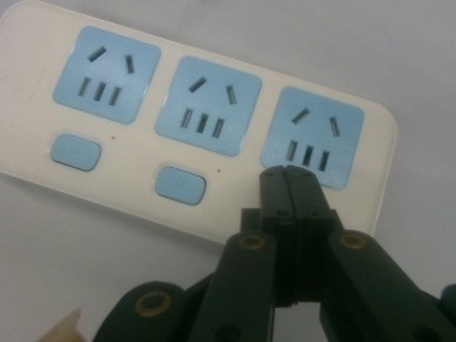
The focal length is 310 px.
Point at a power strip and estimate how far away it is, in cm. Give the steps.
Position in the image: (120, 117)
Endpoints: (149, 219), (201, 50)
Size in the image = sqrt((201 - 149)^2 + (219 - 50)^2) = 177 px
Real size: about 6.9 cm
Depth = focal length * real size / size in the image = 310 * 6.9 / 177 = 12.1 cm
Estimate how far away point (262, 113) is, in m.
0.12
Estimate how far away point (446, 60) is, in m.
0.16
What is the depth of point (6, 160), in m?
0.11
